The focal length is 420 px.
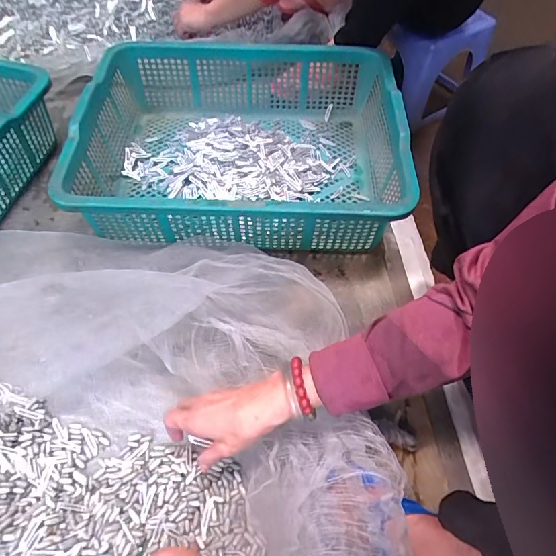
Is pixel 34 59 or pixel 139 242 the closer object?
pixel 139 242

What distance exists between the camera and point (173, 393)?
49.7 cm

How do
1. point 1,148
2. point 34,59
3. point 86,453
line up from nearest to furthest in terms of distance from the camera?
1. point 86,453
2. point 1,148
3. point 34,59

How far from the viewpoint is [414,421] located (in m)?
0.51

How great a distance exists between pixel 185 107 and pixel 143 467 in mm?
636

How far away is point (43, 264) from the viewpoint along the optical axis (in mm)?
567

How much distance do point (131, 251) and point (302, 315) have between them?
10.12 inches

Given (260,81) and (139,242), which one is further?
(260,81)

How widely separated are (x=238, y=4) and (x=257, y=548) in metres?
0.90

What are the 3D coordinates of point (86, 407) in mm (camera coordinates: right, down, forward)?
(-227, 154, 494)

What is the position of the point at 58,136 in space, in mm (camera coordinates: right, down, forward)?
(-381, -246, 724)

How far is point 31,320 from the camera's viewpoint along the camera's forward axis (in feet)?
1.68

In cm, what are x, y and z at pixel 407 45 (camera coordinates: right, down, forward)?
(23.9, -43.0, 76.9)

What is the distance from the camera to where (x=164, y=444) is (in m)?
0.48

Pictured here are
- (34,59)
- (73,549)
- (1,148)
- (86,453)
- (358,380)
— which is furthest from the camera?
(34,59)

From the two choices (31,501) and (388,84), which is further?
(388,84)

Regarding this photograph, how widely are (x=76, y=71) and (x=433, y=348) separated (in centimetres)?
88.5

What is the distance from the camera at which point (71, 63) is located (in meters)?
0.85

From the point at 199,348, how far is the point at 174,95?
1.746 ft

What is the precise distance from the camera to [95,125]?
2.060 feet

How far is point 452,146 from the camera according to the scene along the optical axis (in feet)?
1.15

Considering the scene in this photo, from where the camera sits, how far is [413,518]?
40.4cm

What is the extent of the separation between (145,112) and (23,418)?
55.8 cm
